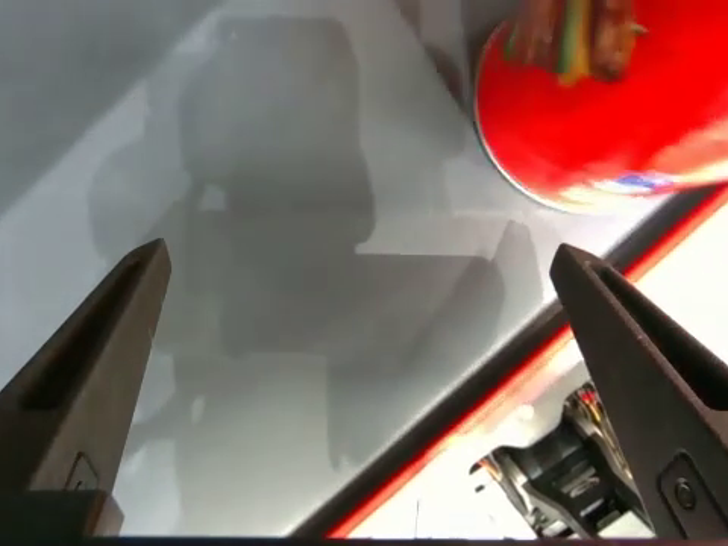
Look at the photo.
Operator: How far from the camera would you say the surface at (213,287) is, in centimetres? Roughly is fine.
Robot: ~16 centimetres.
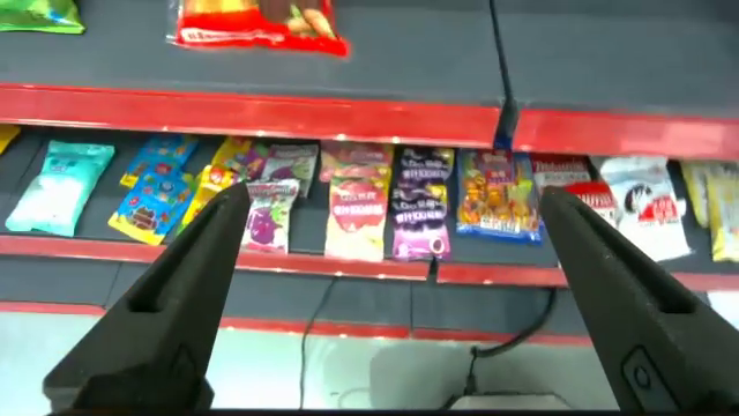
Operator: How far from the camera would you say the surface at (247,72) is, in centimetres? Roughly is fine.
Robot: ~37 centimetres.
